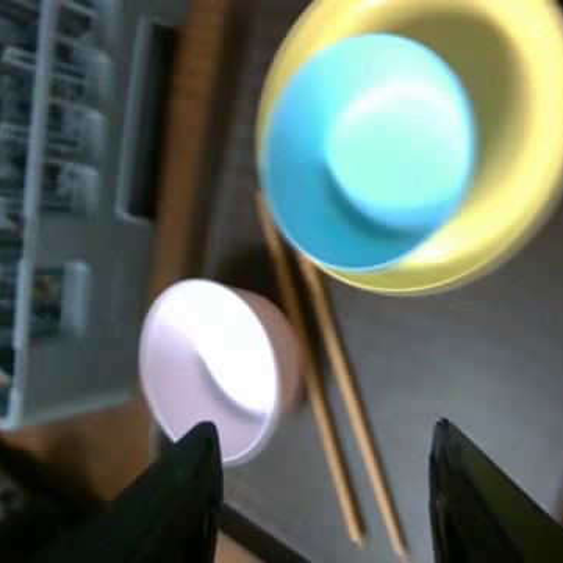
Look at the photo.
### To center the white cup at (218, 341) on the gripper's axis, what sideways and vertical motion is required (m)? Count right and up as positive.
[-0.077, -0.127]

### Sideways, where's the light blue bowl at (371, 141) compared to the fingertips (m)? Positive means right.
0.030

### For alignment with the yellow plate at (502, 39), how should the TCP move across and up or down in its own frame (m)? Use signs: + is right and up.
[0.093, 0.075]

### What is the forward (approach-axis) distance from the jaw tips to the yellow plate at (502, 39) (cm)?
21.7

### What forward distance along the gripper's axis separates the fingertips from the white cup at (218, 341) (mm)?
251

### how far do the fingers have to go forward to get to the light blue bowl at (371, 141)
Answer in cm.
23.9

